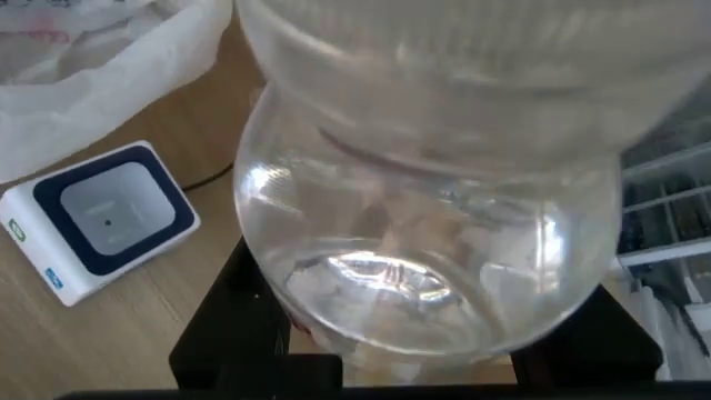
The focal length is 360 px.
The depth of the point at (141, 92) is 32 cm.
Going straight from the point at (230, 38) to the point at (126, 306) covers 38 cm.
The real-world distance between the point at (140, 78) and the point at (41, 279) is approximately 19 cm.
Between the point at (140, 78) and the point at (230, 38), the object deeper in the scene is the point at (230, 38).
